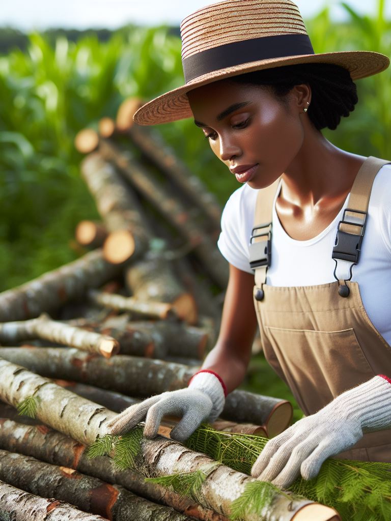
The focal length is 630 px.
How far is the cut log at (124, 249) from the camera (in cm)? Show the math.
Edge pixels: (102, 246), (147, 246)
Real size ≈ 33.3 cm
Size in the image = 147 - 102 = 45 px
Distance = focal length · real size / size in the image = 630 · 33.3 / 45 = 466.2 cm
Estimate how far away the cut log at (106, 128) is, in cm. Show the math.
Edge pixels: (106, 117), (106, 137)
Real size ≈ 20.0 cm
Size in the image = 137 - 117 = 20 px
Distance = focal length · real size / size in the image = 630 · 20.0 / 20 = 630.0 cm
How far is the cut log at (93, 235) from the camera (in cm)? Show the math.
Edge pixels: (75, 233), (107, 233)
Real size ≈ 25.4 cm
Size in the image = 107 - 75 = 32 px
Distance = focal length · real size / size in the image = 630 · 25.4 / 32 = 500.1 cm
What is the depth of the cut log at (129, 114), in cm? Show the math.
Edge pixels: (134, 97), (119, 131)
Real size ≈ 35.3 cm
Size in the image = √((134 - 119)² + (131 - 97)²) = 37 px
Distance = focal length · real size / size in the image = 630 · 35.3 / 37 = 601.1 cm
